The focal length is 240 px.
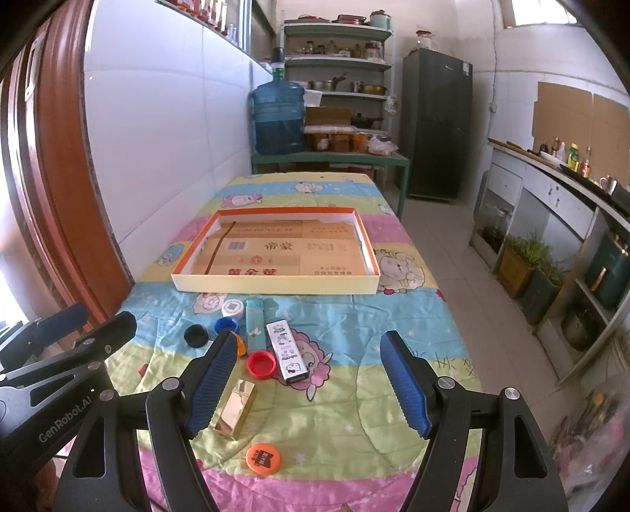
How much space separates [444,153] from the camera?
71.08 inches

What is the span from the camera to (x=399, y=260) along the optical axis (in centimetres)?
40.0

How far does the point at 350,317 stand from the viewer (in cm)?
30.0

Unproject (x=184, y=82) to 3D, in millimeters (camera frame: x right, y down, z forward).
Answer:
(-313, -464, 408)

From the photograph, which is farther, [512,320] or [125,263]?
[512,320]

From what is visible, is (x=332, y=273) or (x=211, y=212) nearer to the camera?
(x=332, y=273)

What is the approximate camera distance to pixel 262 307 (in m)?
0.306

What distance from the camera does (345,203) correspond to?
1.982ft

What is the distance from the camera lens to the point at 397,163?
110.2cm

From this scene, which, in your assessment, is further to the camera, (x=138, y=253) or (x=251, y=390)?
(x=138, y=253)

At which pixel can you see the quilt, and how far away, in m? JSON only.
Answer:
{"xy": [354, 315], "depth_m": 0.303}

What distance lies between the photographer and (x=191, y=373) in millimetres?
78

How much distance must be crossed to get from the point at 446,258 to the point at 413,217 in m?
0.554

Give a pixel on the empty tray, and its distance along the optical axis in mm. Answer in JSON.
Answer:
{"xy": [275, 284], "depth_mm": 322}

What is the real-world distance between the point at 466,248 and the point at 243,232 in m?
1.542

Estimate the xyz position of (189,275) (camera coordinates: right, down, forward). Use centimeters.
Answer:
(-17.2, 0.9, 31.4)

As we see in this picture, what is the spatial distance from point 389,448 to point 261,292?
0.823 ft

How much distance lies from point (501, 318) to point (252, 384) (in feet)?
4.035

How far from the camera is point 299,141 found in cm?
112.7
